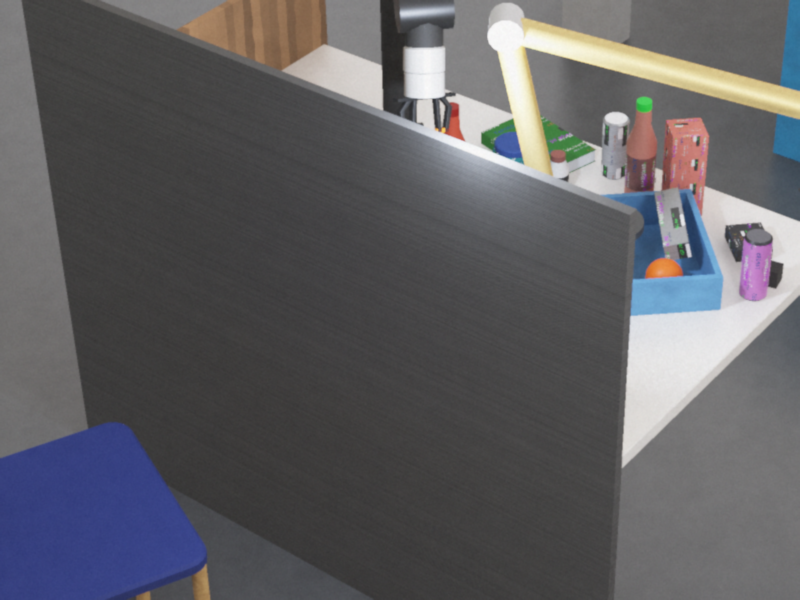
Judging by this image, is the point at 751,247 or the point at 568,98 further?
the point at 568,98

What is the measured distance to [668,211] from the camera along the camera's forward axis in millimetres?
3715

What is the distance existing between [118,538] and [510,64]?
1082 millimetres

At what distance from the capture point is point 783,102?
318.5 centimetres

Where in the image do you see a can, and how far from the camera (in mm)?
(755, 265), 3593 mm

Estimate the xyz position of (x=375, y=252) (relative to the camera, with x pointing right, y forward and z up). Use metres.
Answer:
(-0.043, 3.393, 0.083)

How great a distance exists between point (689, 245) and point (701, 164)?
6.36 inches

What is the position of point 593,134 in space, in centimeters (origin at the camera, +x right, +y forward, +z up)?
(53.2, 534.4, 45.5)

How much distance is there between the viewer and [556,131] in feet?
13.43

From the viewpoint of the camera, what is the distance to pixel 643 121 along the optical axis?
3.80 metres

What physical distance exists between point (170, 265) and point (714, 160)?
194.3cm

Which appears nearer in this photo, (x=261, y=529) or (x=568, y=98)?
(x=261, y=529)

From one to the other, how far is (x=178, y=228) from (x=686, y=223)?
99.5 cm

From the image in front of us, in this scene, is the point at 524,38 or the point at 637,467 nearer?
the point at 524,38

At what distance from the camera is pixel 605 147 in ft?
12.97

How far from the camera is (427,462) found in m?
3.60

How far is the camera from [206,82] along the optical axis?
3.46m

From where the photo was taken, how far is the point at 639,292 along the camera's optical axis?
3587 millimetres
